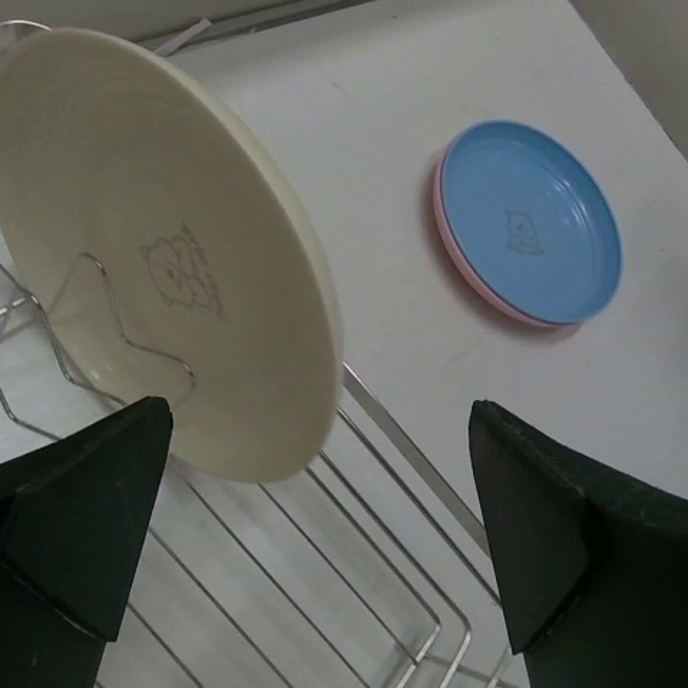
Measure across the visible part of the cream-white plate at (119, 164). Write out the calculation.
Actual size ≈ 18.4 cm
Edges: (31, 37), (304, 465)
Size in pixels = √((304 − 31)² + (465 − 37)²) = 508 px
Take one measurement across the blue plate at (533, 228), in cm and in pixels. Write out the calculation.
Actual size ≈ 20.0 cm
Edges: (452, 143), (609, 300)
Size in pixels = √((609 − 452)² + (300 − 143)²) = 222 px
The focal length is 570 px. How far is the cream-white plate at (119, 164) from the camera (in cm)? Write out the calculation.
Distance = focal length × actual size / size in pixels = 570 × 18.4 / 508 = 20.6 cm
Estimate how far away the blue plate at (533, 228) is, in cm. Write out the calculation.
Distance = focal length × actual size / size in pixels = 570 × 20.0 / 222 = 51.4 cm
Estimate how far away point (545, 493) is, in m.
0.093
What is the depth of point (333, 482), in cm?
36.7
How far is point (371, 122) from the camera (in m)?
0.487
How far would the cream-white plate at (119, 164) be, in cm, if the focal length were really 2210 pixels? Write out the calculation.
Distance = focal length × actual size / size in pixels = 2210 × 18.4 / 508 = 80.0 cm
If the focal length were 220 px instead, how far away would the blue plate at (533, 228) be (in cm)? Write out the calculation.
Distance = focal length × actual size / size in pixels = 220 × 20.0 / 222 = 19.8 cm
